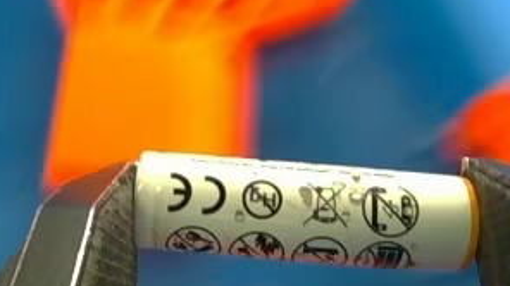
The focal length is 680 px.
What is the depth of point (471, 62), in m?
0.165
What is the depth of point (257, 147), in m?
0.152
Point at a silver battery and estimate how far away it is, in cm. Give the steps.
Position in the image: (302, 214)
Edges: (139, 199), (475, 226)
Size in pixels = sqrt((475 - 139)^2 + (226 - 199)^2) = 337 px
True size ≈ 4.8 cm
Depth = focal length * true size / size in pixels = 680 * 4.8 / 337 = 9.7 cm
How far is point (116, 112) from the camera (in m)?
0.141
